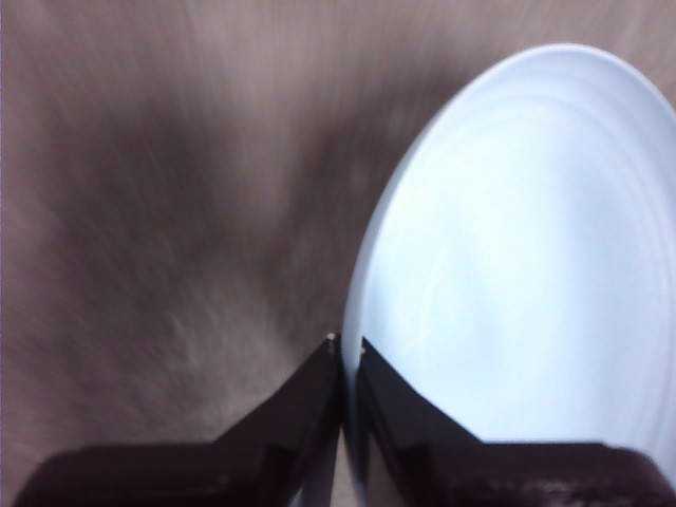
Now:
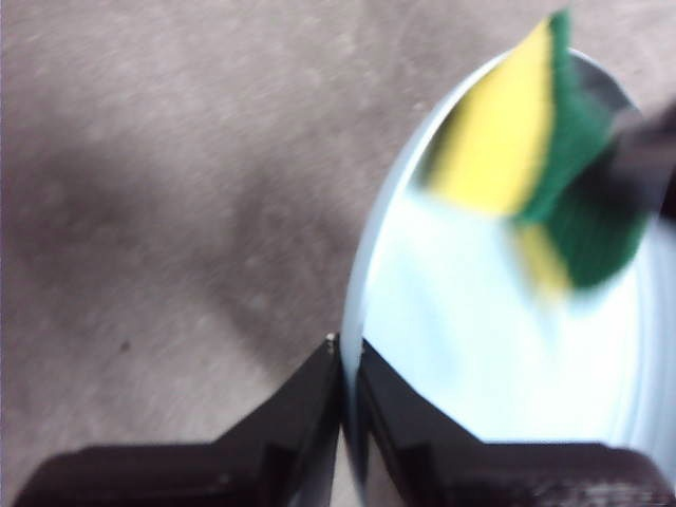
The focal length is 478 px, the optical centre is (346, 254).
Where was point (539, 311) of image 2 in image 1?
out of view
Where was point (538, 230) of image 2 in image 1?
out of view
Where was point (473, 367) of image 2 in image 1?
out of view
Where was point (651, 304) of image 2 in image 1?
out of view
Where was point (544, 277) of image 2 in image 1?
out of view
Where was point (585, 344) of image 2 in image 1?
out of view
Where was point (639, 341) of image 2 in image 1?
out of view
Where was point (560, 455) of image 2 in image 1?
on the gripper
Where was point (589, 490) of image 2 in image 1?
on the gripper
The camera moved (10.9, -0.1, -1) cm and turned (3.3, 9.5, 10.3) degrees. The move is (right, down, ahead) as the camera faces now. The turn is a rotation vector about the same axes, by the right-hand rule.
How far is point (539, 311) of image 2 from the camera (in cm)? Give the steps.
In image 1: out of view, so can't triangulate
Estimated depth ~ 18.3 cm
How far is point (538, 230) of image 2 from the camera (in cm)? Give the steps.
In image 1: out of view, so can't triangulate
Estimated depth ~ 18.0 cm
